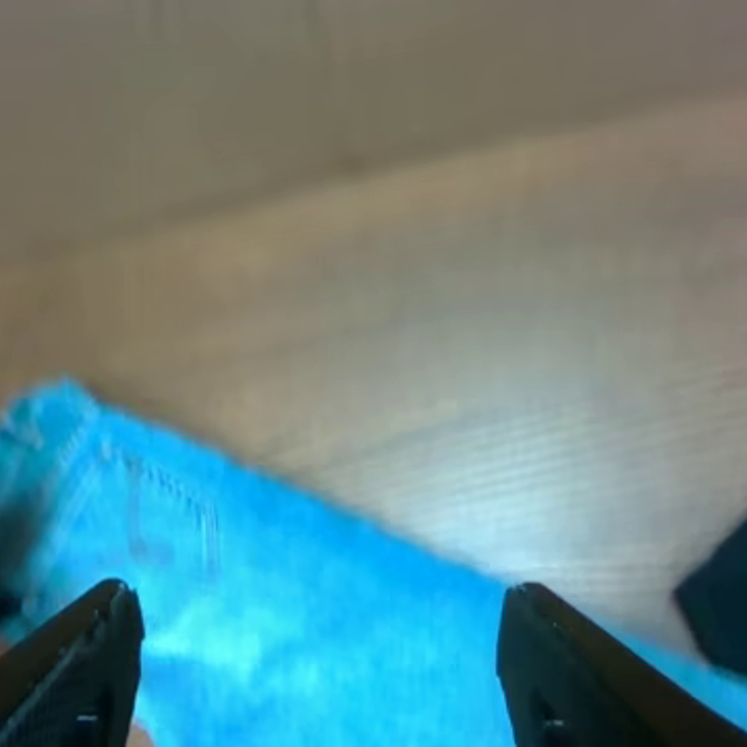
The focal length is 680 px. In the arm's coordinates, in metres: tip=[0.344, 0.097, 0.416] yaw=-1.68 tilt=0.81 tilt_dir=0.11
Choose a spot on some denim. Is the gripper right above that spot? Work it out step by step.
Denim: at (320, 640)
Going straight down, the gripper lands at: (452, 621)
Offset right in the picture ≈ -0.098 m
Offset up in the picture ≈ -0.014 m
Picture right, in the arm's axes = (cos(yaw), sin(yaw)) = (cos(-1.68), sin(-1.68)) = (-0.109, -0.994)
Picture up, in the arm's axes = (-sin(yaw), cos(yaw)) = (0.994, -0.109)
Move = offset right × picture right + offset up × picture up = -0.098 × (-0.109, -0.994) + (-0.014) × (0.994, -0.109) = (-0.003, 0.099) m
Goal = tip + move = (0.344, 0.097) + (-0.003, 0.099) = (0.341, 0.196) m
Length of the move = √((-0.003)² + 0.099²) = 0.099 m
Lined up (within 0.02 m)? 0.099 ≥ 0.02, so no
